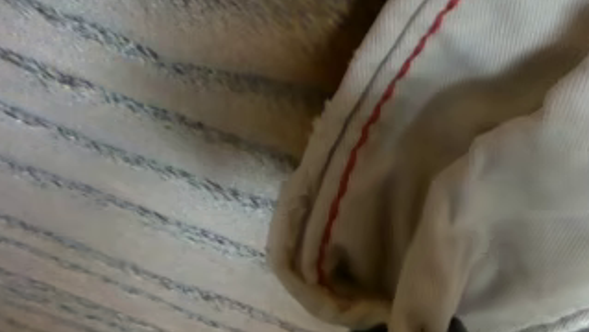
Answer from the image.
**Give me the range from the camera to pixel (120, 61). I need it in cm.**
I'd say 8.2 cm.

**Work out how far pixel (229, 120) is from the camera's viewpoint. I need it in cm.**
8.5 cm.

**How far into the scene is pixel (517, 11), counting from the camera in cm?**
Roughly 6.7 cm.

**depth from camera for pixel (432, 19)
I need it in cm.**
6.9 cm or so.

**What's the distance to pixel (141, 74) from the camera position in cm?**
Pixel (141, 74) sits about 8.3 cm away.

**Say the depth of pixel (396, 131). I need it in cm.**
Depth: 7.8 cm.

